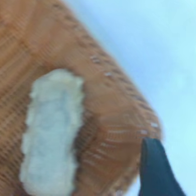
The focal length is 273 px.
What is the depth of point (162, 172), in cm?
9.5
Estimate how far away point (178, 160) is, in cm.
41.8
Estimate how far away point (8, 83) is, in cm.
33.8
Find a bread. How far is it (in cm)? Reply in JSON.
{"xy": [53, 129], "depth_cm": 30.4}
